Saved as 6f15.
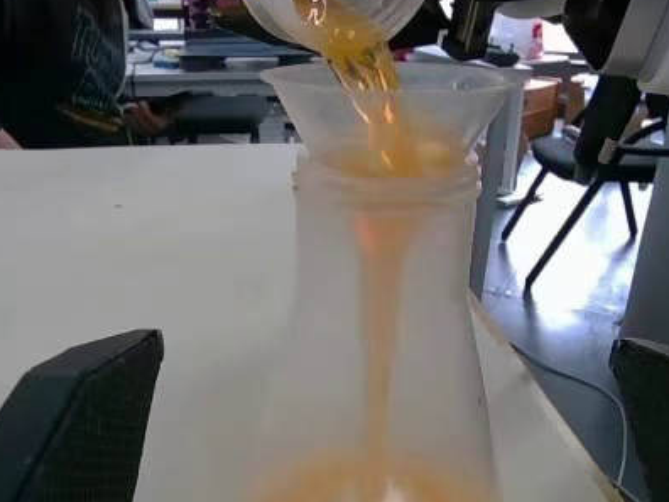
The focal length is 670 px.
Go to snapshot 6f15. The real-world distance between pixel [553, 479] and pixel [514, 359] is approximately 8 cm.
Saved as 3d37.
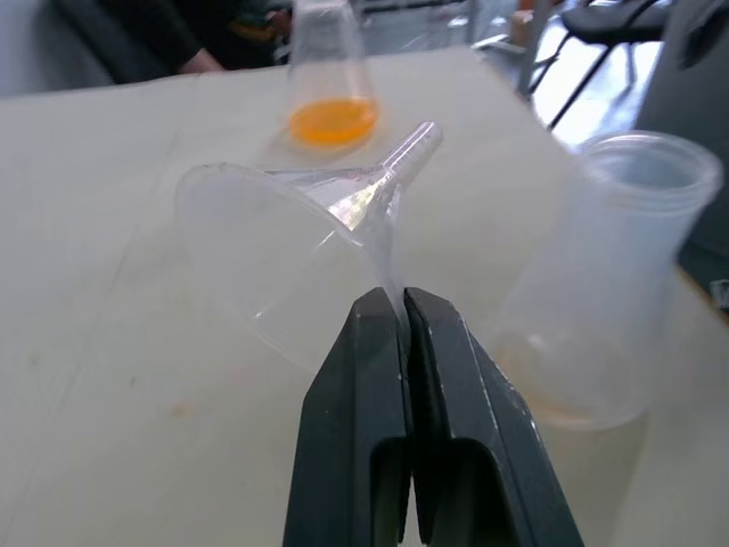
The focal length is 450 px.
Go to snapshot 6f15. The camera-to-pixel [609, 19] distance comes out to 19 cm.
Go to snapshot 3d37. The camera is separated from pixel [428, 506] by 7 cm.
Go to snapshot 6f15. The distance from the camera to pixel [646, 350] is 9 cm.
